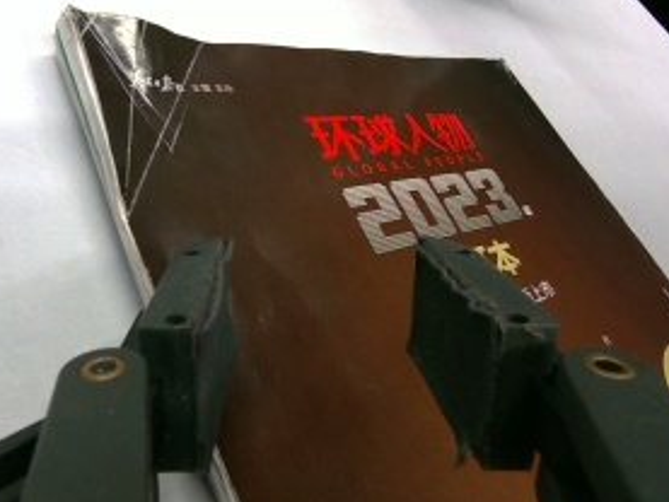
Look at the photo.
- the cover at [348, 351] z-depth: 128mm.
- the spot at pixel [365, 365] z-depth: 128mm.
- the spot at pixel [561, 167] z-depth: 238mm.
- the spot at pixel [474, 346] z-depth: 78mm.
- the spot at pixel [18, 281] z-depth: 100mm.
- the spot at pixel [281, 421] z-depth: 109mm.
